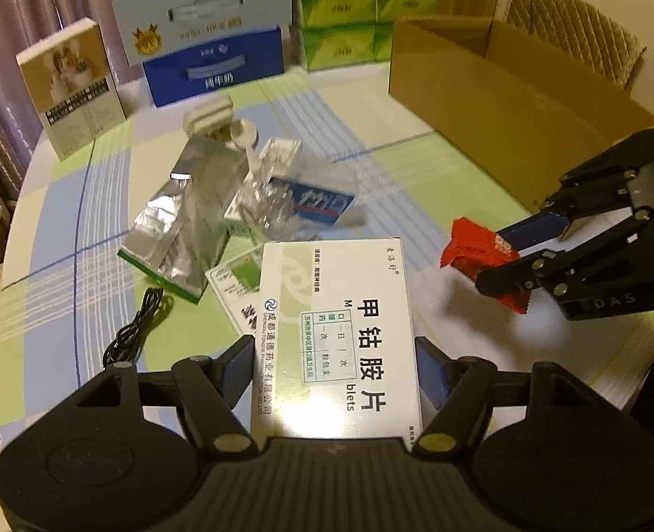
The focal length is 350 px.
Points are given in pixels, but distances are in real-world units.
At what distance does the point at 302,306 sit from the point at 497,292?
12.2 cm

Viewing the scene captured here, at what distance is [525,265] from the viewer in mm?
171

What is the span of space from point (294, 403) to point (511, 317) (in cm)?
21.3

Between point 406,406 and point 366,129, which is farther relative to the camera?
point 366,129

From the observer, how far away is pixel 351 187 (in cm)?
28.8

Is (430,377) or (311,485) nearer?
(311,485)

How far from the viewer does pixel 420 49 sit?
1.190 feet

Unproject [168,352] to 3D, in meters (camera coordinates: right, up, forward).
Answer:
(-0.125, -0.069, 0.252)

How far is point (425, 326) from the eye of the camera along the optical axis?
26.2 centimetres

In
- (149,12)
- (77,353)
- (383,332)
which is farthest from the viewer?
(149,12)

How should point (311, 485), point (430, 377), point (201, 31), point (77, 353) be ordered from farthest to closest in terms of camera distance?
point (201, 31) → point (77, 353) → point (430, 377) → point (311, 485)

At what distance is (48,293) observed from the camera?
282 millimetres

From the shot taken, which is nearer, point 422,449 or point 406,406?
point 422,449

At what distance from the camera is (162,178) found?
0.375m

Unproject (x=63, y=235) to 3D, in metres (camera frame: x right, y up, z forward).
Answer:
(-0.310, 0.033, 0.326)

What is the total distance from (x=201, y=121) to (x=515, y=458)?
0.421 m

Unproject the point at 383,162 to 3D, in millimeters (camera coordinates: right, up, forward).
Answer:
(64, 117, 383)

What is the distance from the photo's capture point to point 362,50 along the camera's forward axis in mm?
522

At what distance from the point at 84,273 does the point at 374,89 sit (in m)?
0.465

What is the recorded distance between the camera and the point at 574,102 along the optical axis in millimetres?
376

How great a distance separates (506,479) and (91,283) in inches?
14.16

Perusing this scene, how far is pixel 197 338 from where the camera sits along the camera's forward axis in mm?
260

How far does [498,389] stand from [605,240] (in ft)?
0.316
